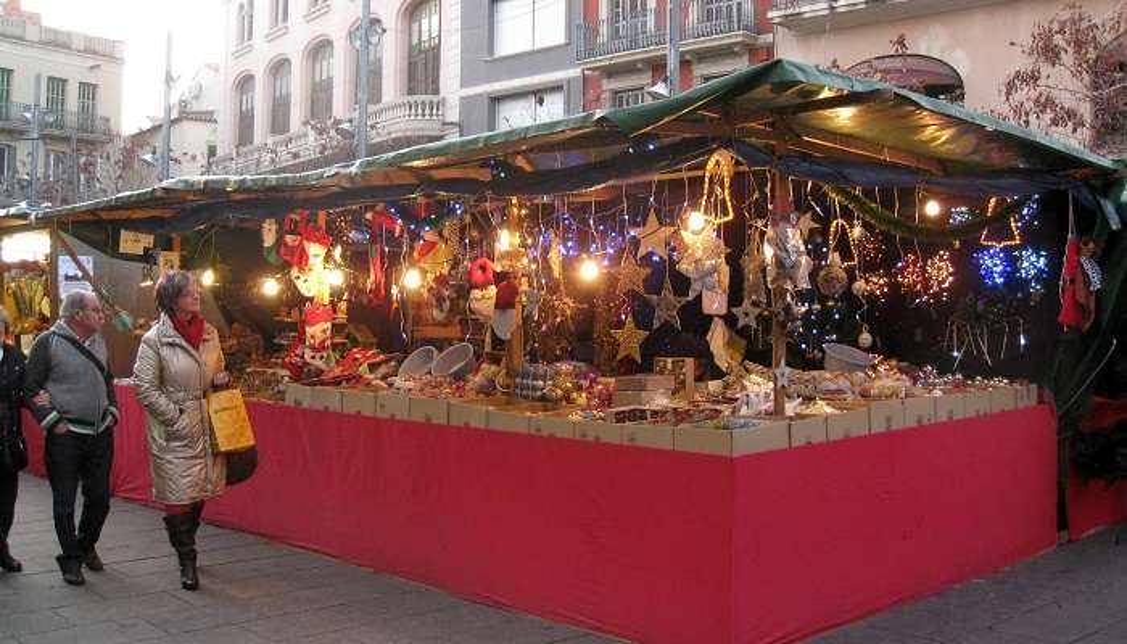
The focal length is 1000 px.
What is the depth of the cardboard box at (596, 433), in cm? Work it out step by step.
Edge pixels: (577, 429), (621, 433)
Actual size ≈ 22.5 cm
Size in the image = √((621 - 577)² + (433 - 429)²) = 44 px
Distance from the camera = focal length × actual size / size in the image = 1000 × 22.5 / 44 = 511.4 cm
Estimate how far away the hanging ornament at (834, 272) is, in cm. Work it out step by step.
Edge pixels: (833, 251), (833, 298)
Actual size ≈ 31.3 cm
Size in the image = 298 - 251 = 47 px
Distance from the camera = focal length × actual size / size in the image = 1000 × 31.3 / 47 = 666.0 cm
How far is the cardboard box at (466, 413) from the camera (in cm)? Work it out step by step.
Edge pixels: (448, 412), (488, 417)
Actual size ≈ 22.9 cm
Size in the image = √((488 - 448)² + (417 - 412)²) = 40 px
Distance from the camera = focal length × actual size / size in the image = 1000 × 22.9 / 40 = 572.5 cm
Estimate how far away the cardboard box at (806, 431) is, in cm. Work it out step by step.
Edge pixels: (789, 430), (826, 430)
Actual size ≈ 18.3 cm
Size in the image = 826 - 789 = 37 px
Distance from the camera = focal length × actual size / size in the image = 1000 × 18.3 / 37 = 494.6 cm
